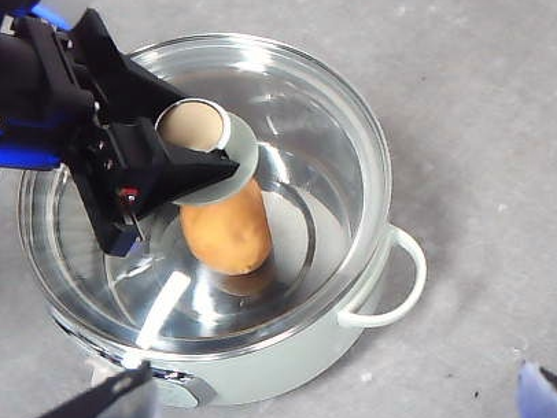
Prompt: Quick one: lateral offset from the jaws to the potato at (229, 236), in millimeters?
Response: 75 millimeters left

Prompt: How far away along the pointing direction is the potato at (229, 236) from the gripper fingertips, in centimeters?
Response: 28.8 centimeters

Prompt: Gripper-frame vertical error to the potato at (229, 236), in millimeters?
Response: 68 millimeters down

